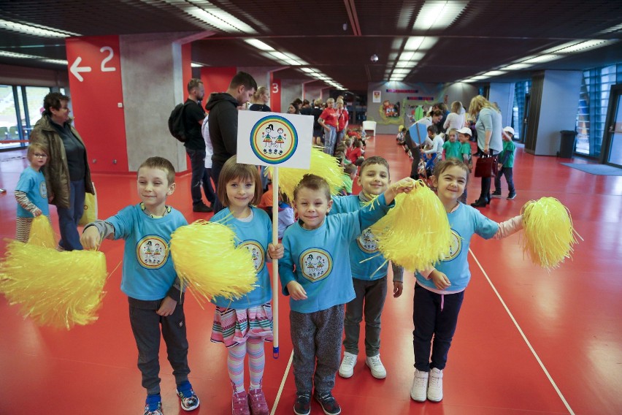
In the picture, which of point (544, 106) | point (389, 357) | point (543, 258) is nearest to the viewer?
point (543, 258)

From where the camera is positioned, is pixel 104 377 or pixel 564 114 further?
pixel 564 114

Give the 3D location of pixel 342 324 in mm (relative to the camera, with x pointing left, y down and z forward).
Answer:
(-145, 548, 1894)

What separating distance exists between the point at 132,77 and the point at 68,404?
281 inches

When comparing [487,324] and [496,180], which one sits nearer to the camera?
[487,324]

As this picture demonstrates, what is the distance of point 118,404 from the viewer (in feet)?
6.61

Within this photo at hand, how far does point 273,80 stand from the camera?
704 inches

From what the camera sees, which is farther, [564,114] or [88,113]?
[564,114]

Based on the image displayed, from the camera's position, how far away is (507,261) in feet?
13.4

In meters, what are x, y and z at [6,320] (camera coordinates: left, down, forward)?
(2.12, 0.79, 2.83)

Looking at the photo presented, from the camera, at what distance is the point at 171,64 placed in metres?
7.65

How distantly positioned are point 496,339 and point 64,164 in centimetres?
348

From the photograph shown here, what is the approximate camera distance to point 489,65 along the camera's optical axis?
12.6 m

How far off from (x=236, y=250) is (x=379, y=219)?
26.3 inches

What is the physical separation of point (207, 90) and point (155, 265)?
42.2ft

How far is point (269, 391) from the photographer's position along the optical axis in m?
2.12

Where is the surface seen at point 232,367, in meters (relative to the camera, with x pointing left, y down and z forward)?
(0.36, 0.73, 1.84)

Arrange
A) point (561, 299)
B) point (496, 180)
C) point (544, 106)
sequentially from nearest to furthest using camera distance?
point (561, 299)
point (496, 180)
point (544, 106)

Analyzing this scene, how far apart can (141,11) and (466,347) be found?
6.07 metres

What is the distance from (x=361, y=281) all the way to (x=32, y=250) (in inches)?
59.4

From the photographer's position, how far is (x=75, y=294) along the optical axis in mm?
1540

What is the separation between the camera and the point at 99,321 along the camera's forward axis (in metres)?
2.82

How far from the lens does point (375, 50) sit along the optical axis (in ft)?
34.6
